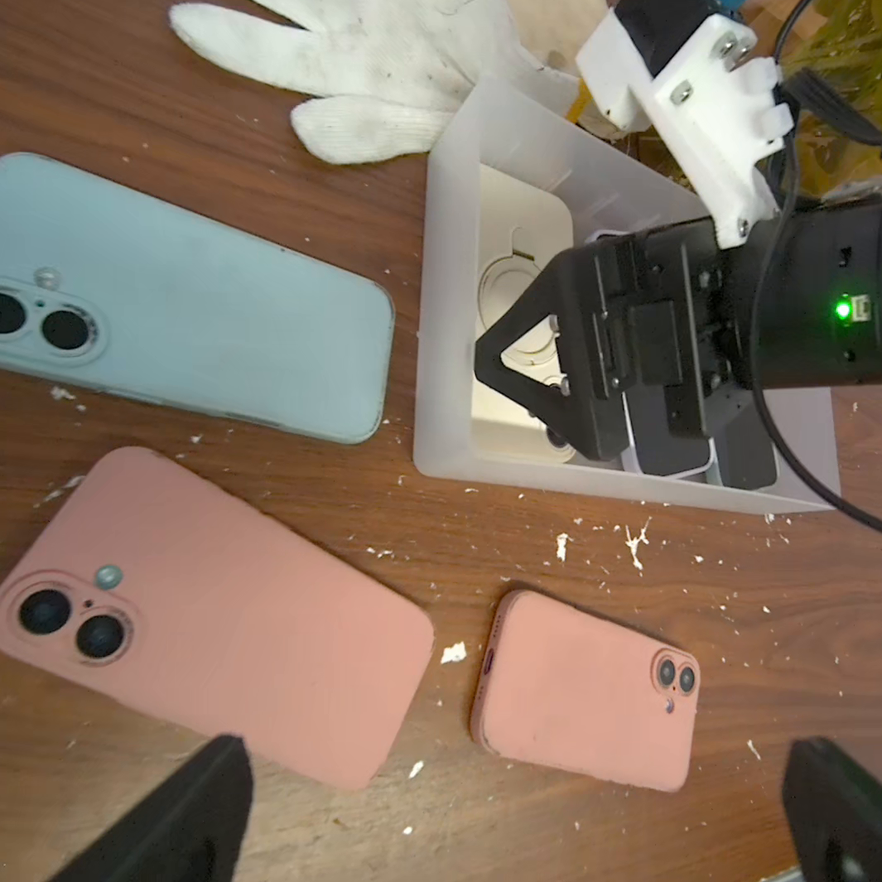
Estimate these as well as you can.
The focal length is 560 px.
Q1. I need the distance from the fingertips to the phone at (104, 291).
A) 0.21 m B) 0.99 m C) 0.46 m D) 2.13 m
A1. A)

